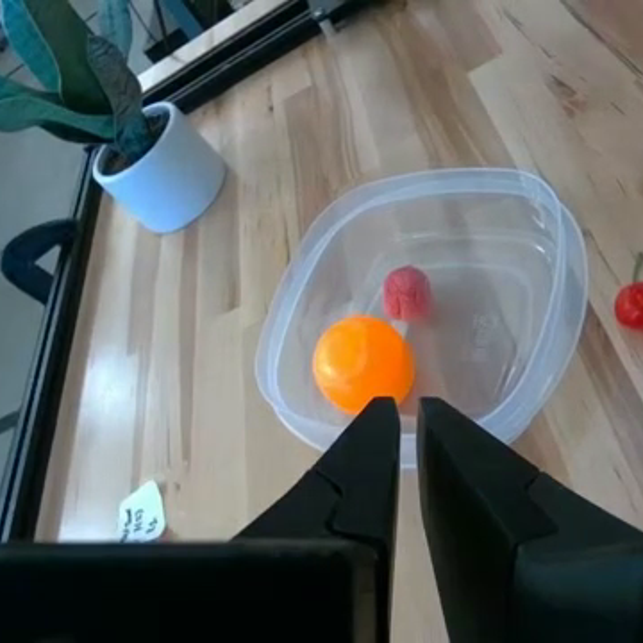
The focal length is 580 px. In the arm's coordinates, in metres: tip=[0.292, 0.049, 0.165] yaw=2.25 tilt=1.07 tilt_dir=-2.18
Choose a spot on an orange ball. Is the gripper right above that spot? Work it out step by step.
Orange ball: pixel (363, 363)
Going straight down, the gripper lands at: (588, 602)
Offset right in the picture ≈ -0.077 m
Offset up in the picture ≈ 0.113 m
Picture right, in the arm's axes = (cos(yaw), sin(yaw)) = (cos(2.25), sin(2.25)) = (-0.628, 0.778)
Picture up, in the arm's axes = (-sin(yaw), cos(yaw)) = (-0.778, -0.628)
Move = offset right × picture right + offset up × picture up = -0.077 × (-0.628, 0.778) + 0.113 × (-0.778, -0.628) = (-0.040, -0.131) m
Target = tip + move = (0.292, 0.049) + (-0.040, -0.131) = (0.252, -0.082) m
Length of the move = √((-0.040)² + (-0.131)²) = 0.137 m
Lined up (within 0.02 m)? 0.137 ≥ 0.02, so no
